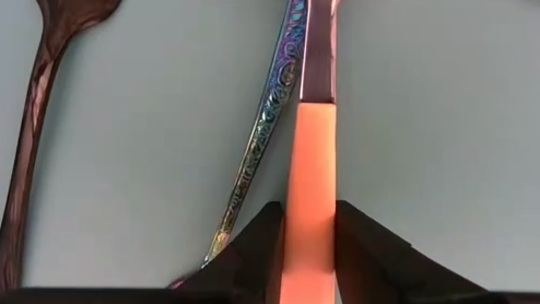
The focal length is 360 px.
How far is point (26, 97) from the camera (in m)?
0.10
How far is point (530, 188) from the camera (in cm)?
9.8
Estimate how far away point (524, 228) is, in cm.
10.1
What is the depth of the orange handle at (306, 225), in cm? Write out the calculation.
Physical size ≈ 1.2 cm
Edges: (286, 224), (334, 227)
Apparent size = √((334 - 286)² + (227 - 224)²) = 48 px
Distance from the camera = focal length × physical size / apparent size = 360 × 1.2 / 48 = 9.0 cm
